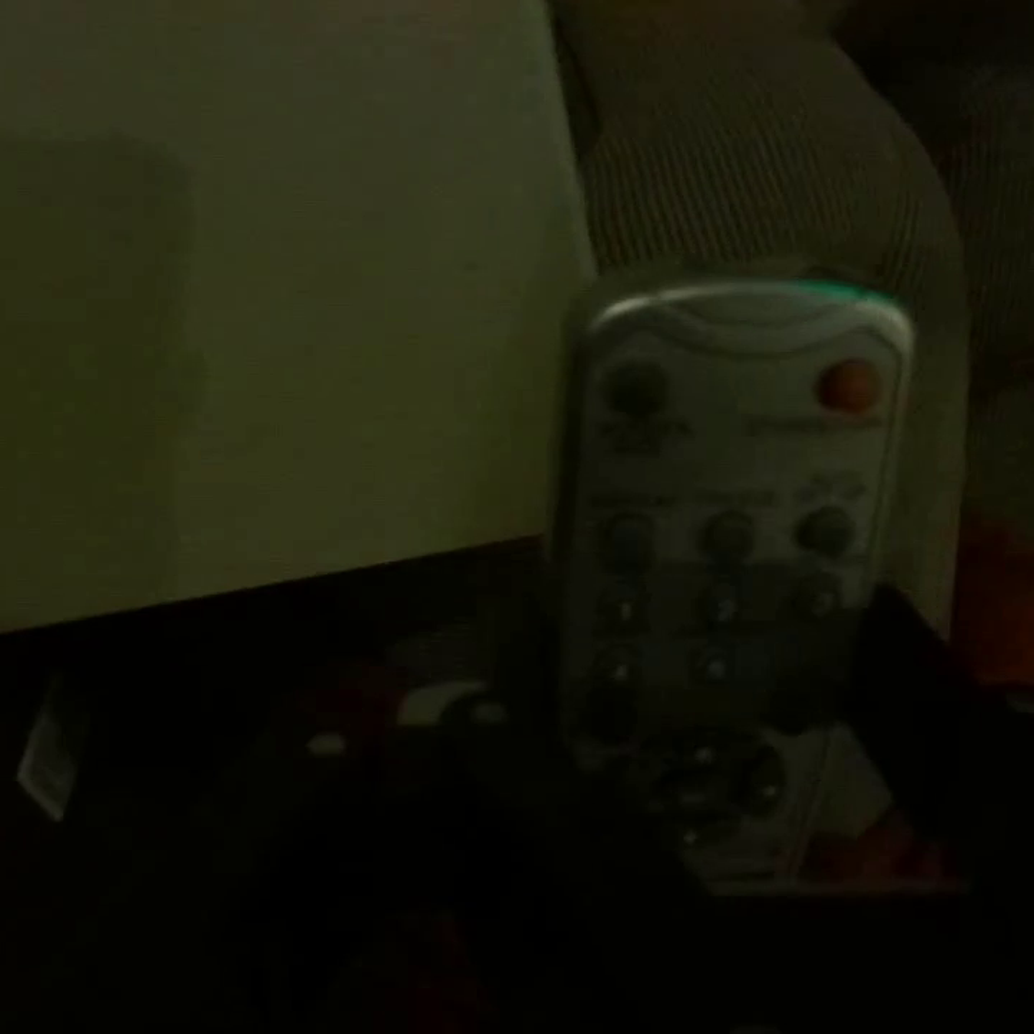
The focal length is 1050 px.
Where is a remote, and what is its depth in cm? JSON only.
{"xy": [738, 371], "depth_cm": 14.0}
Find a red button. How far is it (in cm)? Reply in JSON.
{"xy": [848, 382], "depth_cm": 14.2}
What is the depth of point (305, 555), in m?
0.315
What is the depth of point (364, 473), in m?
0.295
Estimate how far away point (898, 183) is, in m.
0.527
